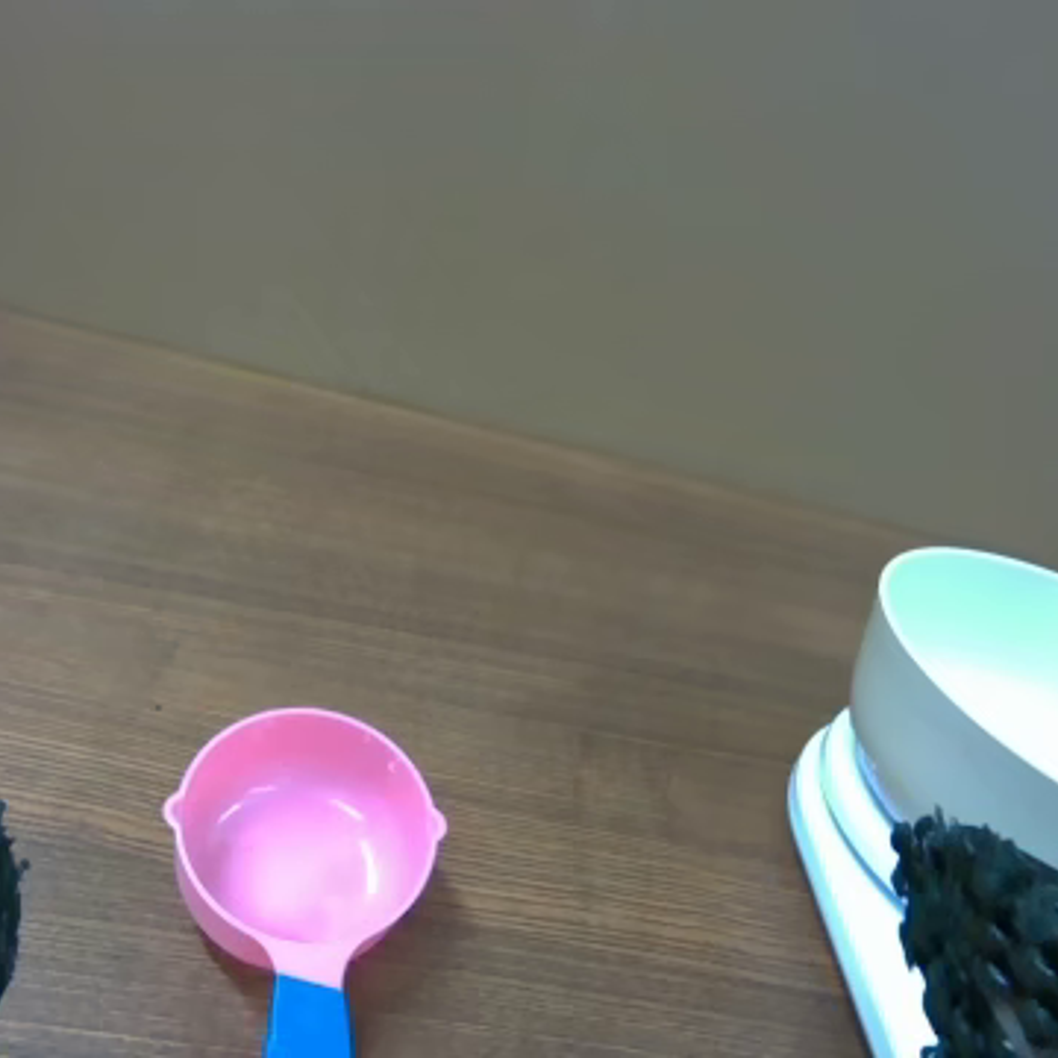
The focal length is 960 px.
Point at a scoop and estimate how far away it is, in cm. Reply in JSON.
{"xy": [307, 821], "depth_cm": 30.0}
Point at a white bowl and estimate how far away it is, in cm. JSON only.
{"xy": [1056, 721], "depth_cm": 38.0}
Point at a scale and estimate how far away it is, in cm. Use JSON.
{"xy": [836, 803], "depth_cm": 34.1}
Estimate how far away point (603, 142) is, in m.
0.542
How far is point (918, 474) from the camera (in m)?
0.643
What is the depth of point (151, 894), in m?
0.276
